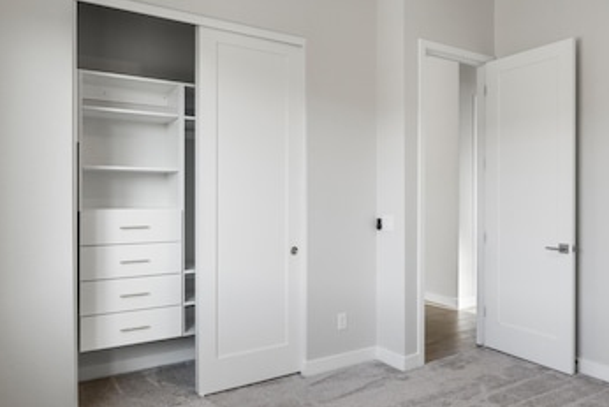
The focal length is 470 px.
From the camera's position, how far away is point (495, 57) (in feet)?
12.6

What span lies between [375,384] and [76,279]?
6.42 ft

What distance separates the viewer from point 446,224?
18.0 ft

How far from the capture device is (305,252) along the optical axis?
3292 millimetres

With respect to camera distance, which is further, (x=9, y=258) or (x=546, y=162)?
(x=546, y=162)

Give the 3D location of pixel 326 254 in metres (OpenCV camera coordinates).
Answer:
(0.17, 0.37, 3.38)

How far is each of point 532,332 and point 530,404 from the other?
0.82 meters

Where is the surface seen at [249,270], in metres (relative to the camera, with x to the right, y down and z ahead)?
(-0.36, 0.45, 3.13)

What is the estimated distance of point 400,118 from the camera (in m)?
3.40

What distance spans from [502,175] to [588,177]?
0.63m

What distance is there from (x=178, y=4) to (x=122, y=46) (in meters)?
0.85

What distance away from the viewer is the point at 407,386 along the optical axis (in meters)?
3.02

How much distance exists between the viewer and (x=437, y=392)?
2918mm

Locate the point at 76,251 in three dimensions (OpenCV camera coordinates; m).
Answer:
(-1.26, 0.27, 2.69)

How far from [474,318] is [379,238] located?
1899 mm

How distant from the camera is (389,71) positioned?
3.49 metres

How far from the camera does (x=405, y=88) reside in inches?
133

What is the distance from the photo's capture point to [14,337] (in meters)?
2.41

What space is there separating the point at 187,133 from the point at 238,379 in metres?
1.86

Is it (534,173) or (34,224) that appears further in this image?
(534,173)
